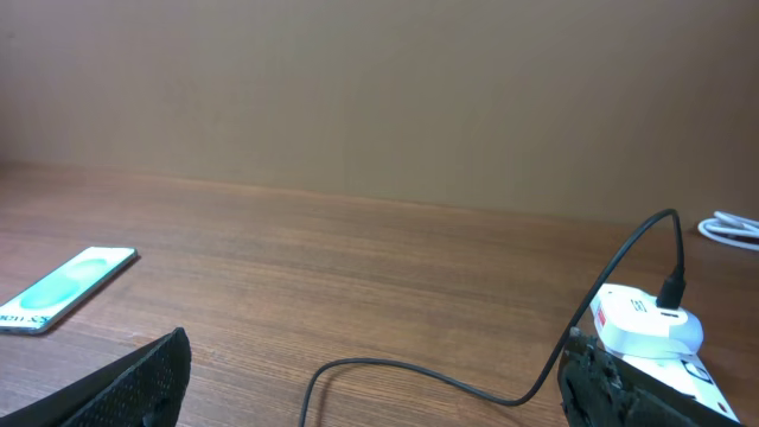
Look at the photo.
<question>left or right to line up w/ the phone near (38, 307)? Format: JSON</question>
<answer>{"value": "left"}</answer>
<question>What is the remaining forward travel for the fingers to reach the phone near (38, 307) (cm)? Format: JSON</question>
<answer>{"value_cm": 23.0}</answer>
